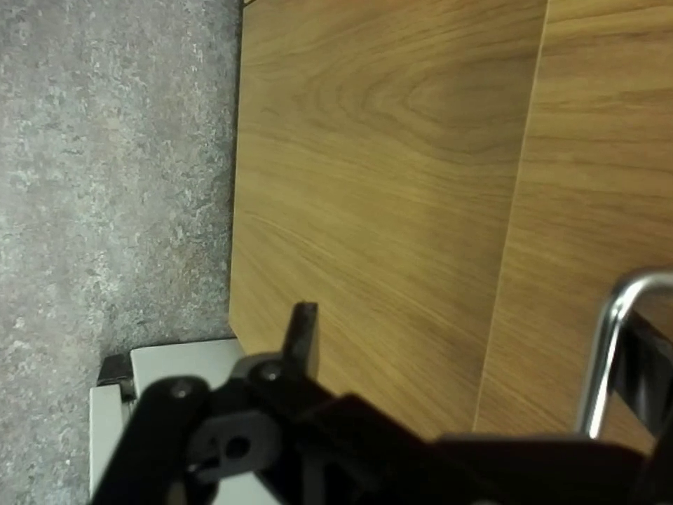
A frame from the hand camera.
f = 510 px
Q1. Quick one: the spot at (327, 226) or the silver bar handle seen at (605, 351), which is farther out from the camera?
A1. the spot at (327, 226)

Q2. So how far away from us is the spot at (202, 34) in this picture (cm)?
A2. 79.8 centimetres

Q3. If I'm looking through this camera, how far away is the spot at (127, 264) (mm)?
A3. 835 millimetres

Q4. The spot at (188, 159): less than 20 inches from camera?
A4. no

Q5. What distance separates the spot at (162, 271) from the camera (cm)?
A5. 85.8 centimetres

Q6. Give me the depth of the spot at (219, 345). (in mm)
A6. 878 millimetres

